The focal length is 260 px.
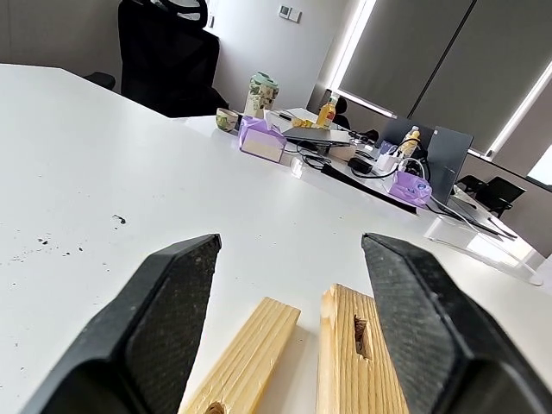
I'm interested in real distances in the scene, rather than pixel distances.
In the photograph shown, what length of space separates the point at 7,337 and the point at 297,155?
0.70m

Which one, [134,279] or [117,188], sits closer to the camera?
[134,279]

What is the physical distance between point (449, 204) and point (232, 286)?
37.83 inches

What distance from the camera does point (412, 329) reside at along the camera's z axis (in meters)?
0.06

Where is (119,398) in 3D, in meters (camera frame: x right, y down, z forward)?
(-0.032, 0.034, 0.051)

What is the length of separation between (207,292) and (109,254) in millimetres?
178

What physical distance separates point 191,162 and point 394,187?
601mm

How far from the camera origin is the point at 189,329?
0.07 meters

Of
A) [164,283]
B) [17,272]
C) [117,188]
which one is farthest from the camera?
[117,188]

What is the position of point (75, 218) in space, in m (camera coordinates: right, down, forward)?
(-0.191, -0.005, 0.239)

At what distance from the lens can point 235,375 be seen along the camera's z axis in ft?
0.52

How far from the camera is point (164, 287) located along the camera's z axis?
63 mm

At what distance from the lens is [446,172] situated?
89.3cm

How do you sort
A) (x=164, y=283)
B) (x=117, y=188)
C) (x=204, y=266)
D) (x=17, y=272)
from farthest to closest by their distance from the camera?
(x=117, y=188)
(x=17, y=272)
(x=204, y=266)
(x=164, y=283)

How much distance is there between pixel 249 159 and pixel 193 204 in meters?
0.26

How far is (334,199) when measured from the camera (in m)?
0.56

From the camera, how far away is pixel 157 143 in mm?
444

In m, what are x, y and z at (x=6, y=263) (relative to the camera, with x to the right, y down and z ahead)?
(-0.194, 0.027, 0.180)

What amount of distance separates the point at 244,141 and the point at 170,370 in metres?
0.57

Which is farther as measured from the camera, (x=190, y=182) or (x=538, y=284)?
(x=538, y=284)

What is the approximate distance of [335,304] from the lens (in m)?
0.23

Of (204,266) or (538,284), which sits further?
(538,284)

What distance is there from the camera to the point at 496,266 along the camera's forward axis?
60.3 cm
